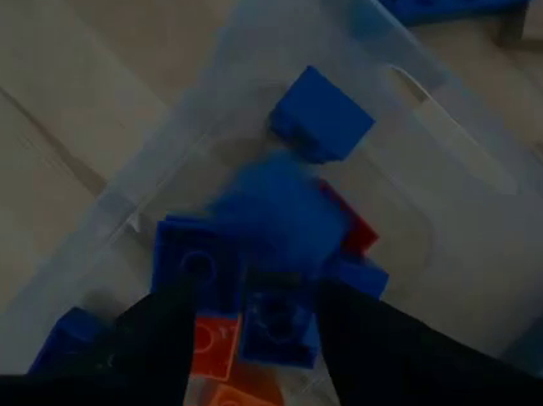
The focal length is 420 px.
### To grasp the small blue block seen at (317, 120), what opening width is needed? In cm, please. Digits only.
3.2

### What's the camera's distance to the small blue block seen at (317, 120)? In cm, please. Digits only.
15.1

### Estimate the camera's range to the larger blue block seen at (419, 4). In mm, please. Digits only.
161

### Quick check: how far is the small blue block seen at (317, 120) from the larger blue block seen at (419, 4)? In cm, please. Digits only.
6.5

